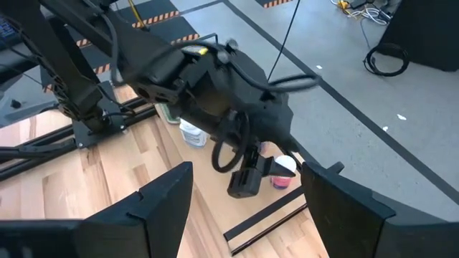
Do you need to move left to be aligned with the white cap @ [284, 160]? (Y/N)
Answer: N.
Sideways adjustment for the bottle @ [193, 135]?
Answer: Left 3.2 inches.
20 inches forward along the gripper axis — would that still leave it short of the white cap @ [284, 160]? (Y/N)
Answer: N.
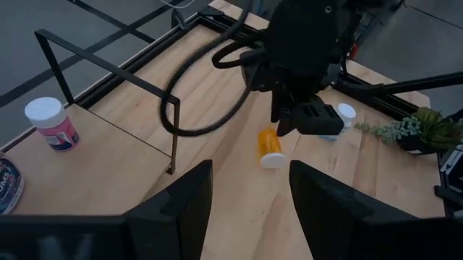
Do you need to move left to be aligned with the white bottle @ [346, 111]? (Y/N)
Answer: N.
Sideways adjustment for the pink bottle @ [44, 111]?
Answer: Left 9.6 inches.
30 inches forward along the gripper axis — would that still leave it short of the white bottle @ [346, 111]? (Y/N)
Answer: N.
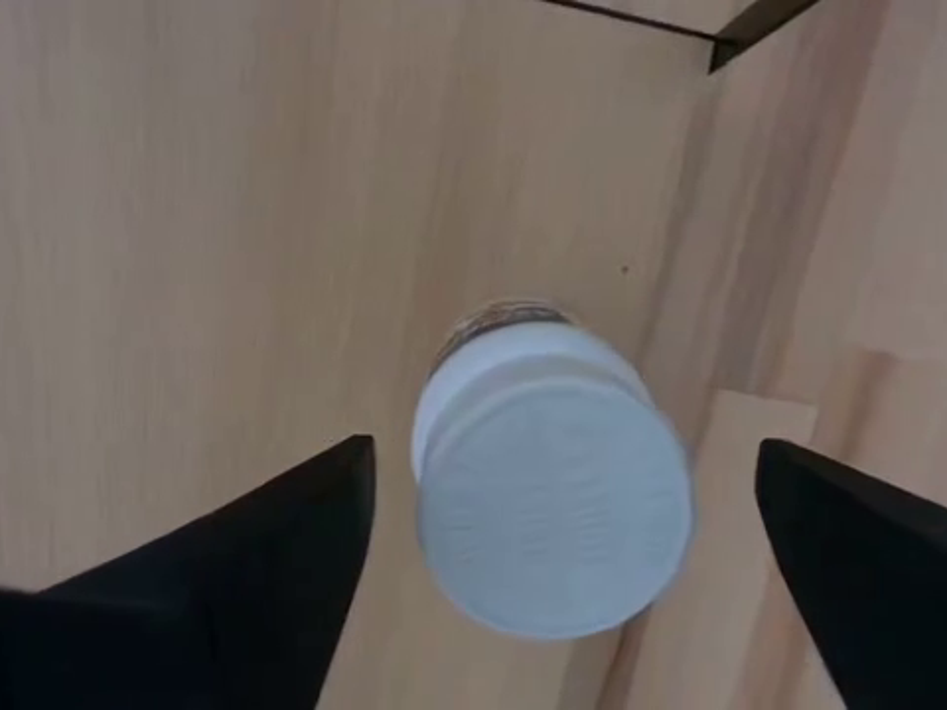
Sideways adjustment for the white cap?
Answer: Left 0.2 inches.
